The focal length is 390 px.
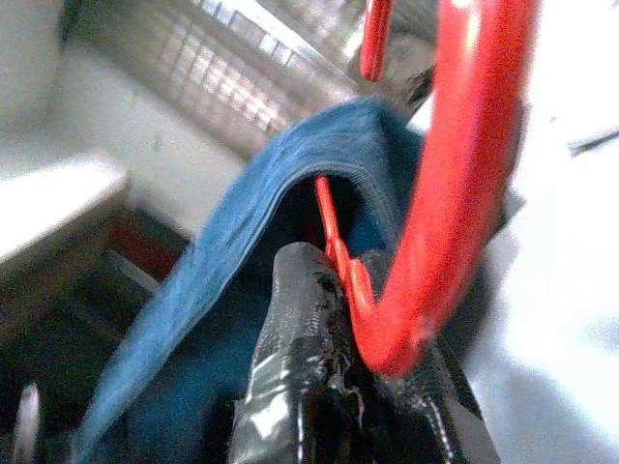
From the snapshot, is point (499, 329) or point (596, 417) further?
point (499, 329)

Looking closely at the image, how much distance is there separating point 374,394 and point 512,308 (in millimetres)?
183

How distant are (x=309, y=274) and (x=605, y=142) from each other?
23.2cm

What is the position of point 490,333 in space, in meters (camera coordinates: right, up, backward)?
(0.099, -0.058, -0.217)

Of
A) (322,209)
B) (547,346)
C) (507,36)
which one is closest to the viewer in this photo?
(507,36)

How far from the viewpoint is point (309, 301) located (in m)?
0.065

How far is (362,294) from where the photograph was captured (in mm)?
66

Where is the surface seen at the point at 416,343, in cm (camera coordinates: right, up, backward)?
(1.5, -1.6, -5.5)

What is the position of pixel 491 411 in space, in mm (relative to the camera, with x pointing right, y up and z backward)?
(84, -86, -184)

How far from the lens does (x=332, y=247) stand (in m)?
0.099

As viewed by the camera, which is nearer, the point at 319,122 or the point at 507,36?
the point at 507,36

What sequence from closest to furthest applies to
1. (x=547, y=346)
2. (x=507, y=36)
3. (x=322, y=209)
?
1. (x=507, y=36)
2. (x=322, y=209)
3. (x=547, y=346)

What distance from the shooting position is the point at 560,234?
21.5 cm

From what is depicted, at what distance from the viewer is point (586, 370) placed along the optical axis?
15.5 cm

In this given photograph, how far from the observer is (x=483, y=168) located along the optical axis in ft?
0.170

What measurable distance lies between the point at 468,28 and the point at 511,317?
0.196 meters

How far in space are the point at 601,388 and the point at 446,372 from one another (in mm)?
129

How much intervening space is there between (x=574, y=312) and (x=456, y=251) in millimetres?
161

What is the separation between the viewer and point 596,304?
0.169 meters

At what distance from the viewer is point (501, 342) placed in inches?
8.06

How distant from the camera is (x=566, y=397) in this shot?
0.156 meters

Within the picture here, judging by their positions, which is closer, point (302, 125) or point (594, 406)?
point (594, 406)
